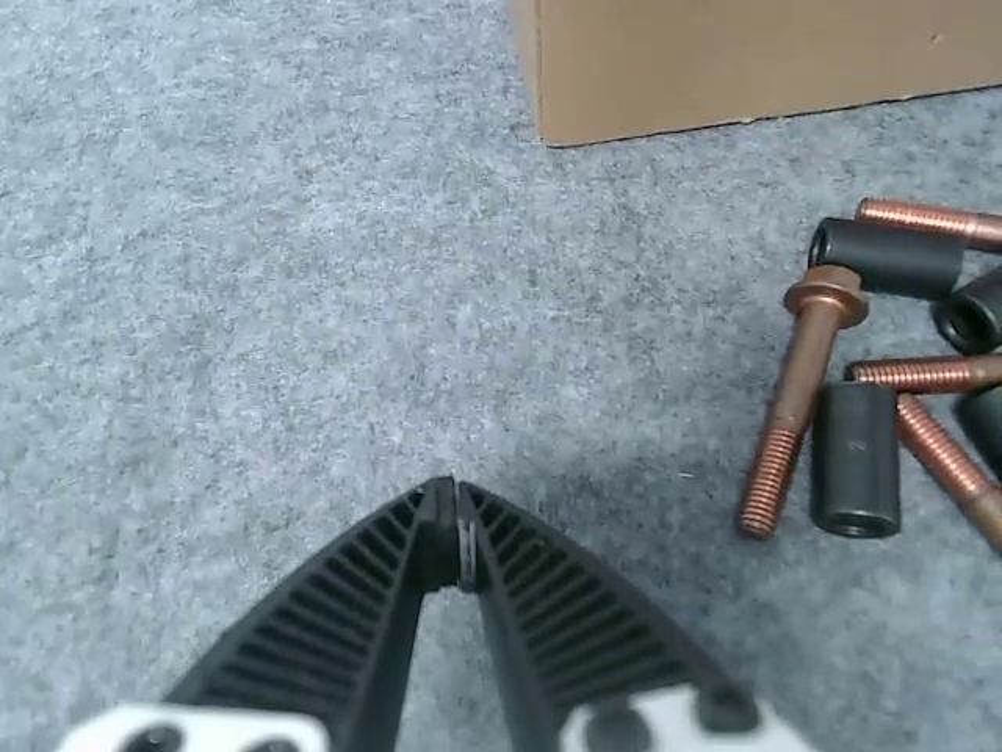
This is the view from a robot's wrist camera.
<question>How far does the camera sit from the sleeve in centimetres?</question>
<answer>16.3</answer>
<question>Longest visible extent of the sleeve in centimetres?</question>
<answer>3.7</answer>
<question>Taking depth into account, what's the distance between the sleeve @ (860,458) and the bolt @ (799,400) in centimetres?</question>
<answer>2.0</answer>
